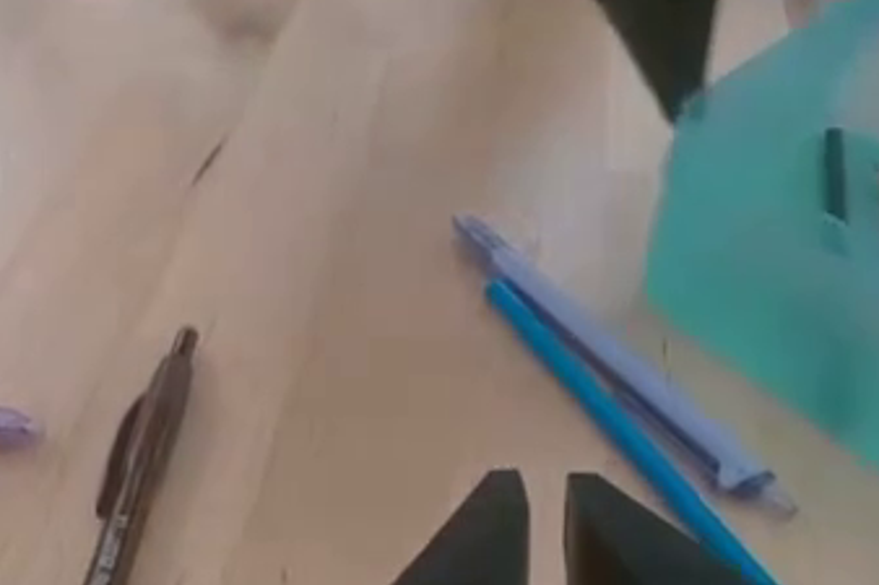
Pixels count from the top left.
1. Tell me: right or left, which way does the dark brown pen at (146, 435) have to move to be centred across the width of the photo?
right
2. In this wrist-camera shot, is the dark brown pen at (146, 435) to the right or the left of the blue-grey pen at (737, 474)?
left
